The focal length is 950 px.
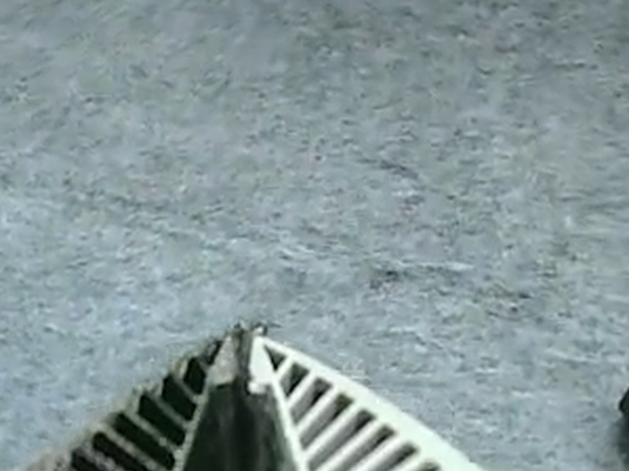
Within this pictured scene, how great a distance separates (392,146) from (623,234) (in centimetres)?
6.4

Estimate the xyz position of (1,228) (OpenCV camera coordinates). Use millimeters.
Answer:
(-83, -2, 249)

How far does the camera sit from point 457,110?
0.867 feet

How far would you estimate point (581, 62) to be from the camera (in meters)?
0.273

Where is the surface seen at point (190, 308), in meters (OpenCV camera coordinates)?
(-0.030, 0.018, 0.231)

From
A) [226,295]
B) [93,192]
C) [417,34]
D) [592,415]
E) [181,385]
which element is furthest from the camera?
[417,34]

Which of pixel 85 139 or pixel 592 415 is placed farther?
pixel 85 139

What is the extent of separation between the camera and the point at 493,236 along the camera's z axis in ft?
0.782

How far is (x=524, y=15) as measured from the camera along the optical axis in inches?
11.22

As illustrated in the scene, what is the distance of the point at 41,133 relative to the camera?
0.269 m

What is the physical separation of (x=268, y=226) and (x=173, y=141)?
0.134 ft

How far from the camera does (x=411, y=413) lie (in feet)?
0.695

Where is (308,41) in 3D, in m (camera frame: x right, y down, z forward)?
(-0.002, -0.059, 0.285)

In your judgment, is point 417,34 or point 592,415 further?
point 417,34

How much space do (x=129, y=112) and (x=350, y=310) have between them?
3.65 inches

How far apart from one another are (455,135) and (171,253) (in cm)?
8.3

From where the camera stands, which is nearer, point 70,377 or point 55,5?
point 70,377

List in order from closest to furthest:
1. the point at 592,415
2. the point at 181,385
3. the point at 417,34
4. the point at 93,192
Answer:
1. the point at 181,385
2. the point at 592,415
3. the point at 93,192
4. the point at 417,34

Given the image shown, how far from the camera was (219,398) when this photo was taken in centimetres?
11.9

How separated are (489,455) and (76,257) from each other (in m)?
0.113

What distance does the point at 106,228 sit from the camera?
0.812 ft

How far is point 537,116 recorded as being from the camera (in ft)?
0.857

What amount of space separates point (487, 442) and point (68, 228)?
0.119 meters
